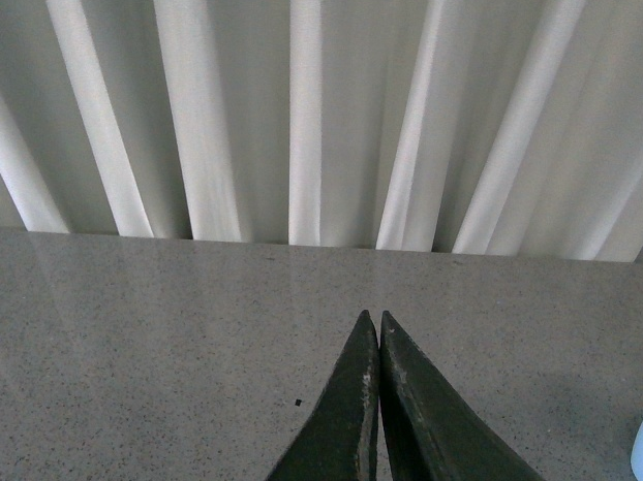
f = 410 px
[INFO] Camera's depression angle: 31 degrees
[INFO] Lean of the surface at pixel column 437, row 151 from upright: 7 degrees
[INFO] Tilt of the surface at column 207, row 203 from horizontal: 82 degrees
